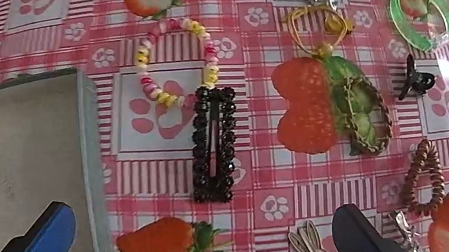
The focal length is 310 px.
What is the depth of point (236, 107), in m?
0.23
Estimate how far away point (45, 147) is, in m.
0.22
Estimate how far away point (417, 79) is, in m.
0.21
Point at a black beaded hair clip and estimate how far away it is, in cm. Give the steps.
Position in the image: (213, 123)
Endpoints: (213, 201), (214, 89)
Size in pixels = √((214 - 213)² + (201 - 89)²) = 112 px
Real size ≈ 7.8 cm
Distance from the camera = focal length × real size / size in pixels = 310 × 7.8 / 112 = 21.6 cm
